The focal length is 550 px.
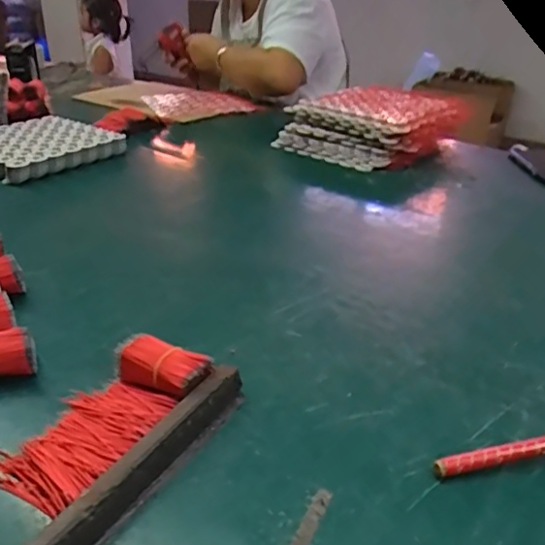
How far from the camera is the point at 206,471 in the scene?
0.358 metres

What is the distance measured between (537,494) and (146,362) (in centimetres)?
28.2

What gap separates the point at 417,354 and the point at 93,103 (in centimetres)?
121.0

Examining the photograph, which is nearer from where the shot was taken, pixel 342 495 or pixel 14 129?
pixel 342 495

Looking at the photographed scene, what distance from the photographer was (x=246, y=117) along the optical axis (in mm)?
1229

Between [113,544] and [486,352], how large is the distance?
0.337 meters

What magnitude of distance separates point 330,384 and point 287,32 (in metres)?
0.990

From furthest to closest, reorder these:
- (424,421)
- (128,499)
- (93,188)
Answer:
1. (93,188)
2. (424,421)
3. (128,499)

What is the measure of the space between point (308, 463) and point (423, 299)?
0.827 ft

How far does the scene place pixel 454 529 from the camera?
12.80 inches

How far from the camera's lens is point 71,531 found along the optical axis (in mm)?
295

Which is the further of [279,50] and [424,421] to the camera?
[279,50]

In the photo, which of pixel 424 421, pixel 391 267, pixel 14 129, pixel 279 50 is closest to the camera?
pixel 424 421

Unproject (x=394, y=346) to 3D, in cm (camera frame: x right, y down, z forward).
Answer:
(10.7, 6.5, 48.6)

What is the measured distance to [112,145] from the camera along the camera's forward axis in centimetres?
94.7

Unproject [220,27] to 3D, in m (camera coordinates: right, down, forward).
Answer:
(-0.144, -0.681, 1.533)

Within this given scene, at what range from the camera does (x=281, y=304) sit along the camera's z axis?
540mm

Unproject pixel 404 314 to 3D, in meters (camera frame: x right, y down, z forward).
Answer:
(0.127, 0.041, 0.530)

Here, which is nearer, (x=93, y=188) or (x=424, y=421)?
(x=424, y=421)

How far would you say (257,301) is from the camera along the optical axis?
549 millimetres

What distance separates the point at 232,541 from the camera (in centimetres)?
31.5

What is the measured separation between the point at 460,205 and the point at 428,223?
0.079 m

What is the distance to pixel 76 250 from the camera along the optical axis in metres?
0.633
